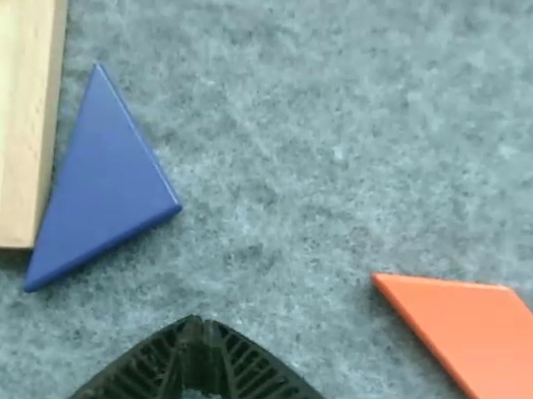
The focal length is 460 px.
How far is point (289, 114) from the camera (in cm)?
13.6
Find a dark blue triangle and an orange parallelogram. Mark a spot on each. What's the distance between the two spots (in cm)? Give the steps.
Dark blue triangle: pixel (97, 182), depth ≈ 12.3 cm
Orange parallelogram: pixel (476, 343), depth ≈ 12.1 cm
Offset across the image ≈ 11.0 cm
Depth offset = 12.3 - 12.1 = 0.2 cm
Distance = √(offset across the image² + depth offset²) = √(11.0² + 0.2²) = 11.0 cm
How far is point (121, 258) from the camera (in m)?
0.130
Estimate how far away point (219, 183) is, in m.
0.133
